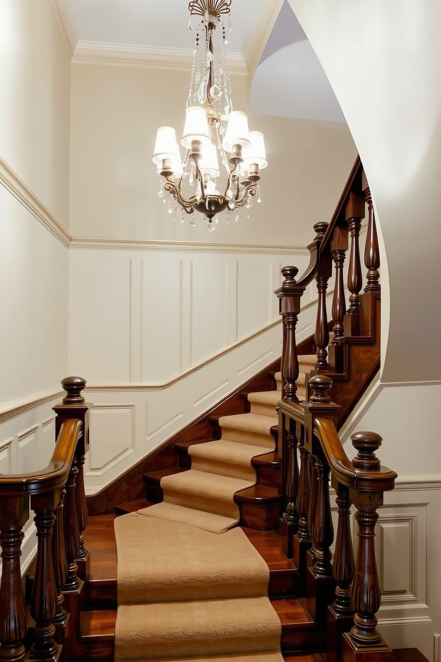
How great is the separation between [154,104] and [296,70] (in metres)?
1.25

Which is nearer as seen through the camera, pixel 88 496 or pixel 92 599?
pixel 92 599

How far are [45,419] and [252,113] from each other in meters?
3.27

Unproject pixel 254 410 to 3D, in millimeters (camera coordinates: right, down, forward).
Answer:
(277, 647, 4369)

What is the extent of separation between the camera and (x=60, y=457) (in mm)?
2085

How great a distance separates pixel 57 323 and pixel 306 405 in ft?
7.34

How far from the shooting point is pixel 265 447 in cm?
366

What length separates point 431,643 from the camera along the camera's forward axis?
3143 mm

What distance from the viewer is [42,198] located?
345cm

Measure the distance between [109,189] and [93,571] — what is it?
304 cm

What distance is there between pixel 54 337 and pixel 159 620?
83.3 inches

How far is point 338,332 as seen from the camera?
3008 mm

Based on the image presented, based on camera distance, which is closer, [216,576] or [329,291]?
[216,576]

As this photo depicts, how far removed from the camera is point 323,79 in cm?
457

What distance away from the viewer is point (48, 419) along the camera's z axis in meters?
3.60

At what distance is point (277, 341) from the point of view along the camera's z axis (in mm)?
4802

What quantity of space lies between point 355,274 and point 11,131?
6.46 ft

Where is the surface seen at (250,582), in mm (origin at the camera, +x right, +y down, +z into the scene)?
(148, 1223, 2619)

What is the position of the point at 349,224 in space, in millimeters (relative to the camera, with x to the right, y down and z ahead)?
(700, -578, 2882)

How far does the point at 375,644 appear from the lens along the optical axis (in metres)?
1.95

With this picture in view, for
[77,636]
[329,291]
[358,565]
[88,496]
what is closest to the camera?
[358,565]

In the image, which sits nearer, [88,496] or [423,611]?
[423,611]

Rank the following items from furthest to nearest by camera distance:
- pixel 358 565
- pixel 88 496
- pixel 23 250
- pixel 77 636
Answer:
pixel 88 496, pixel 23 250, pixel 77 636, pixel 358 565
